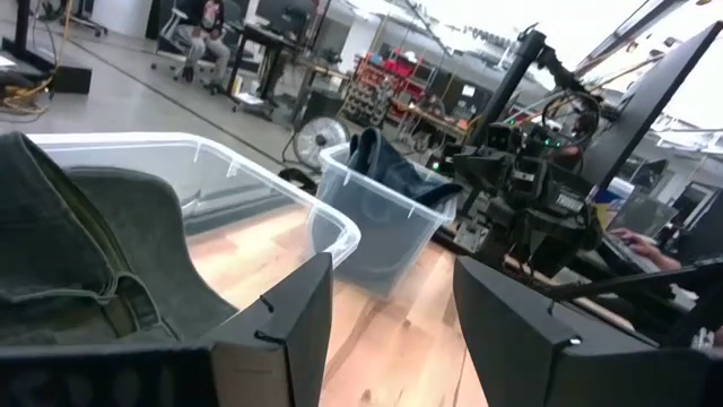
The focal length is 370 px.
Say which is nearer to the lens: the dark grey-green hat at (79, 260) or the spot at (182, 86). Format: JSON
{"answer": "dark grey-green hat at (79, 260)"}
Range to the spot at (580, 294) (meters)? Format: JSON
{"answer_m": 0.662}
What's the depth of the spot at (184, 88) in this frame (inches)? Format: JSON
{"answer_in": 114.6}
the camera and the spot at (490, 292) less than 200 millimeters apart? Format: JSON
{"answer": true}
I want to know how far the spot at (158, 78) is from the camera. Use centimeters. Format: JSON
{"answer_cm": 286.3}
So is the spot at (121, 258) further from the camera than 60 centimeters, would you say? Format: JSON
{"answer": false}
